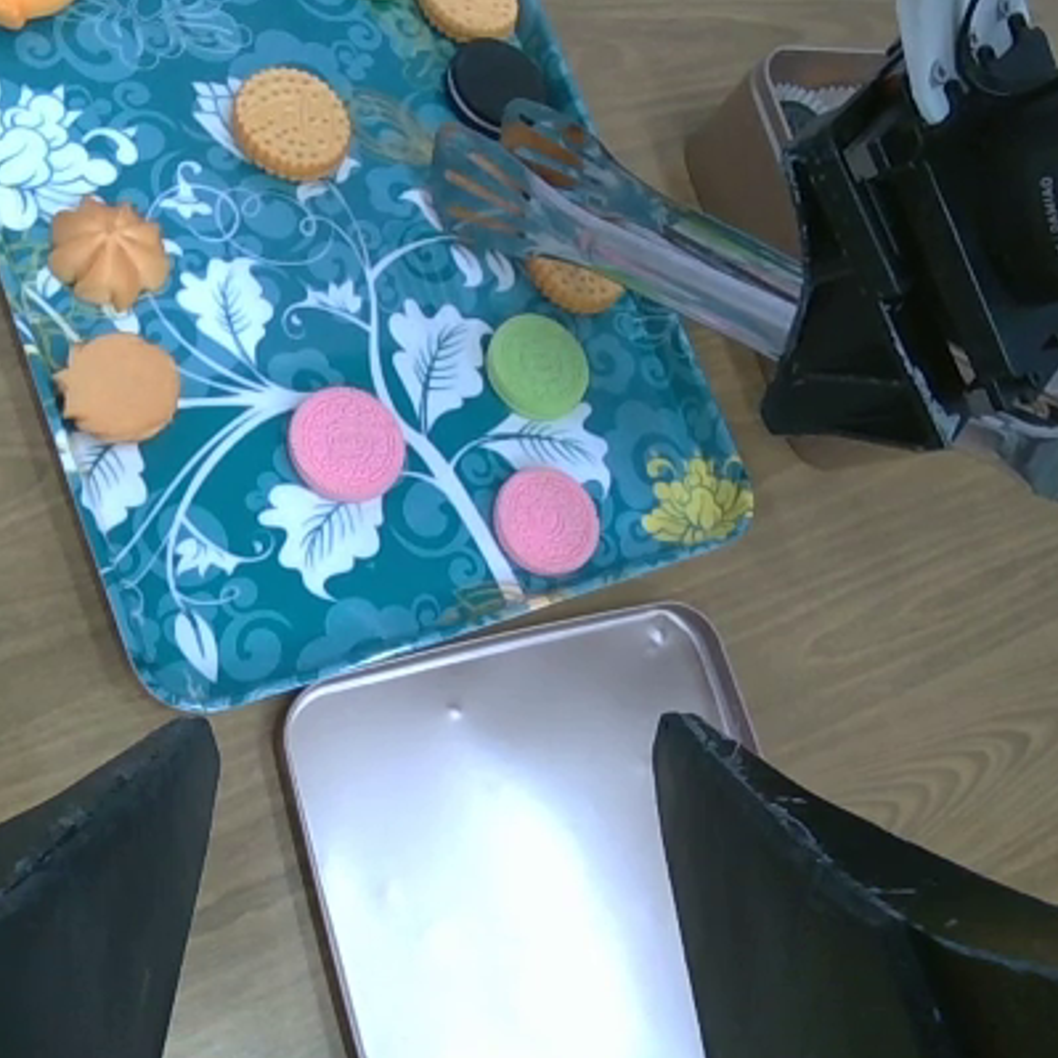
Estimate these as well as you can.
Tell me whether the teal floral tray located at <250, 589> needs to go down or up in the image to reach the orange cookie located at <120, 385>.
=> up
Is the orange cookie located at <120, 385> narrow enough for a 7.5 cm grip?
=> yes
Left or right: in which direction does the teal floral tray located at <250, 589> need to move to be horizontally centred, with the camera kept still?
=> right
